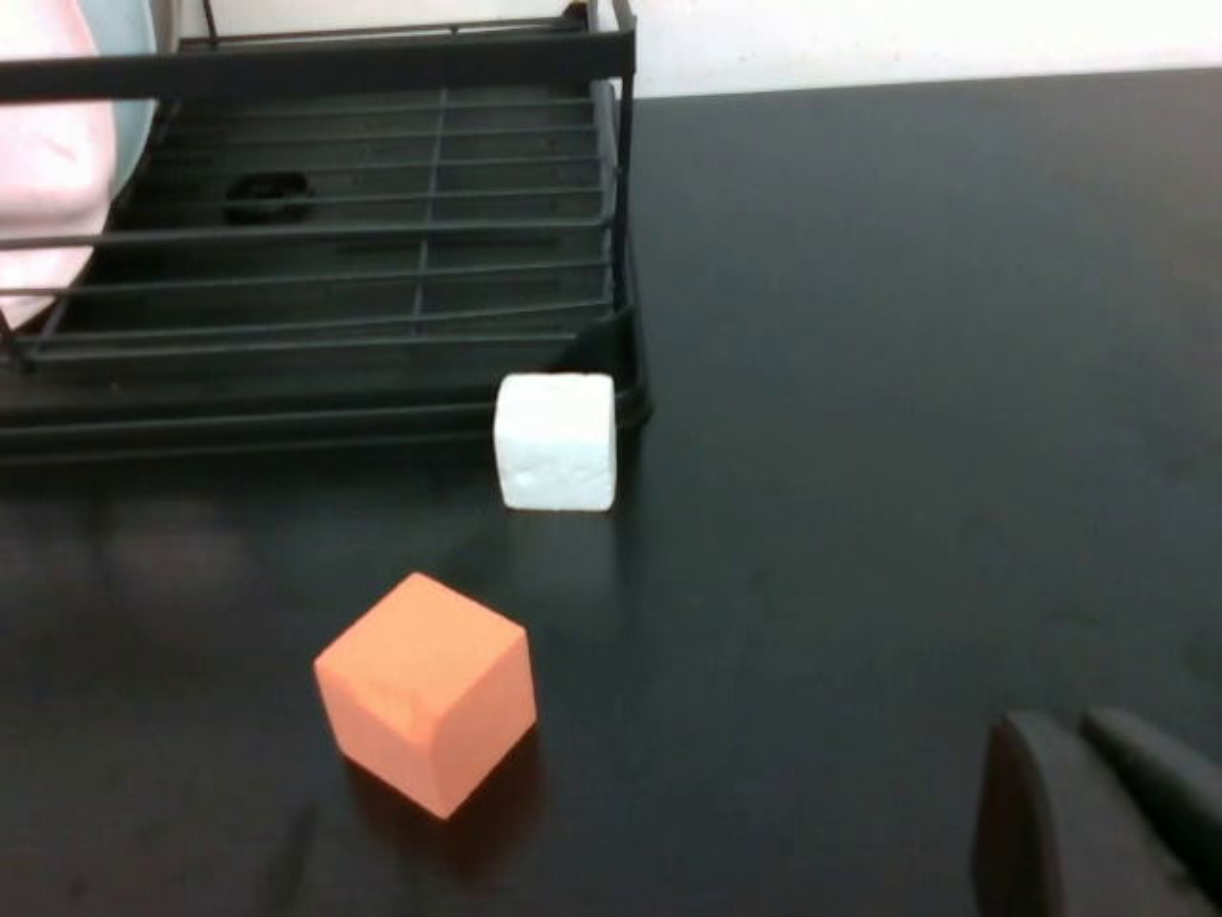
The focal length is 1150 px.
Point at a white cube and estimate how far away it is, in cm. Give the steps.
Pixel: (556, 442)
Endpoints: (554, 373), (554, 511)
Size in pixels = 511 − 373 = 138 px
True size ≈ 4.4 cm
Depth = focal length × true size / size in pixels = 1150 × 4.4 / 138 = 36.7 cm
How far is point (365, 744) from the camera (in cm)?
29.0
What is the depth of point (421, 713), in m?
0.270
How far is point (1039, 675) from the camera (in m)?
0.321
